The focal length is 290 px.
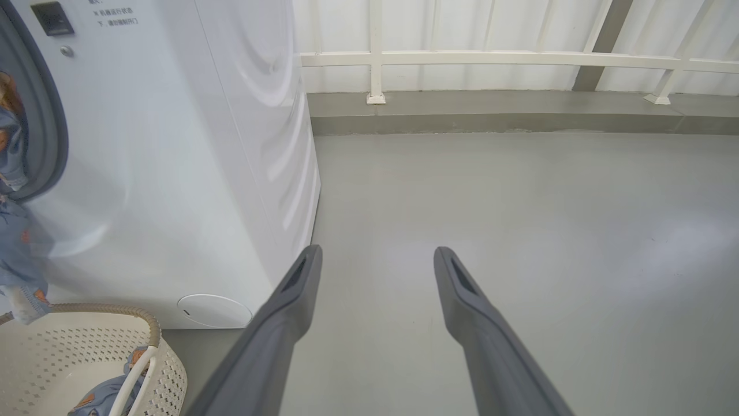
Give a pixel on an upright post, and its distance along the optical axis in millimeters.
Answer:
[376, 51], 868 millimeters

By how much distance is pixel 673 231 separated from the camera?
60.9 centimetres

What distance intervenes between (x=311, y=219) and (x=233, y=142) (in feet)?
1.198

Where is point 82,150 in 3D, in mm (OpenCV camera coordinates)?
(-278, -59, 259)

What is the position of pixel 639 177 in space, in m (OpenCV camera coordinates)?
(0.763, -0.094, 0.760)

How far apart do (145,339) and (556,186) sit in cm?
93.0

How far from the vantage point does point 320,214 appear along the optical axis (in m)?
0.683

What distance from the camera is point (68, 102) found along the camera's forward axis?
22.9cm

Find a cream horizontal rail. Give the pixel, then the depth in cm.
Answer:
(519, 58), 90.6 cm

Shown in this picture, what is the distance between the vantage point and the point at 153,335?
0.336 meters

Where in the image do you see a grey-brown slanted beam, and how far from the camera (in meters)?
(607, 28), 0.887 meters

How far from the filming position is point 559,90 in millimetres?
1069

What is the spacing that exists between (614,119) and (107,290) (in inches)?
55.31

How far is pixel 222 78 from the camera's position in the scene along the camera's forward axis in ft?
0.816

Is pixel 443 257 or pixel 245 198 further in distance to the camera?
pixel 245 198

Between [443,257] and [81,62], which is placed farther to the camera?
[81,62]

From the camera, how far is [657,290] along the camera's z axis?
0.498m

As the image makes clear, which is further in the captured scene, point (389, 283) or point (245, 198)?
point (389, 283)

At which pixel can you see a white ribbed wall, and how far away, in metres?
(462, 23), 0.874 metres

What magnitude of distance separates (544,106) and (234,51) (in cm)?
104.2

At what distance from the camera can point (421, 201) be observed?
0.711 metres

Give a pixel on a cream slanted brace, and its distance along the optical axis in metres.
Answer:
(664,86), 1.003 metres
